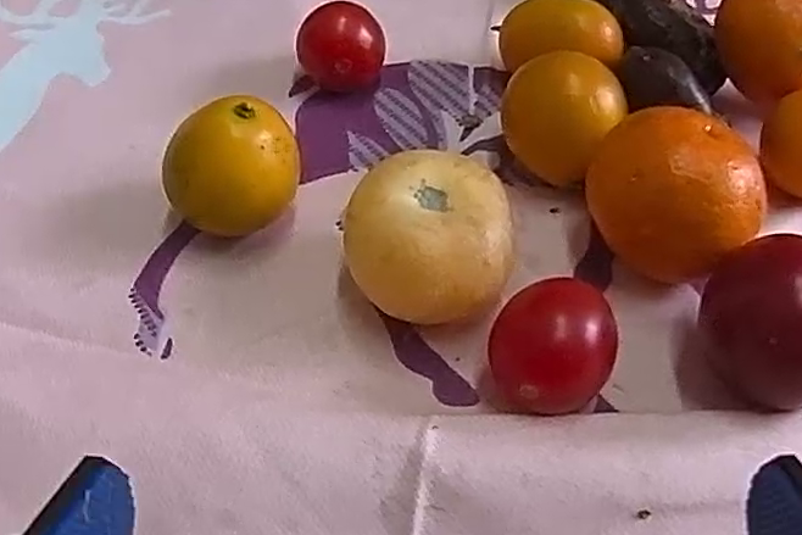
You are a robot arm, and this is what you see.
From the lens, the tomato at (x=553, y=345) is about 16 cm away.
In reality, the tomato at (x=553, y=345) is 3 cm wide.
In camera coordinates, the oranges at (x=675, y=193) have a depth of 17 cm.
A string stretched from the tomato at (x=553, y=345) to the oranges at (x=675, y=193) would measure 5 cm.
